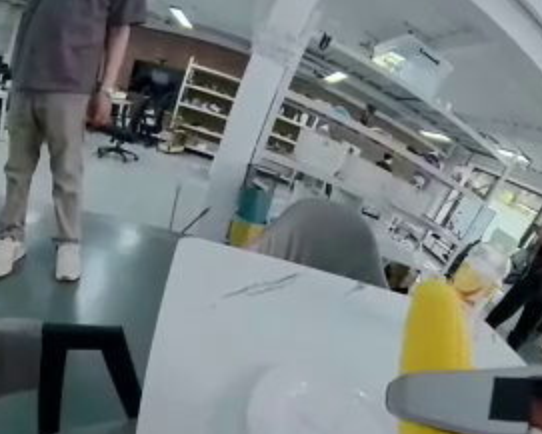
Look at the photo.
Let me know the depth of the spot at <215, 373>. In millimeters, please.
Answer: 214 mm, roughly.
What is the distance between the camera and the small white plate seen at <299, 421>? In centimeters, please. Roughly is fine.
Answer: It's about 19 cm away.
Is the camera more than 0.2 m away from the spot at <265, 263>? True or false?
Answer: true
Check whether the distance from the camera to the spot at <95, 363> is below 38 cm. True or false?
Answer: false
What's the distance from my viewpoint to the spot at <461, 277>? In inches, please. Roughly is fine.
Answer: Roughly 15 in.
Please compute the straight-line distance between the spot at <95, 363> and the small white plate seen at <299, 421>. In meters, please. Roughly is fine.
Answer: Around 1.05 m, point to point.
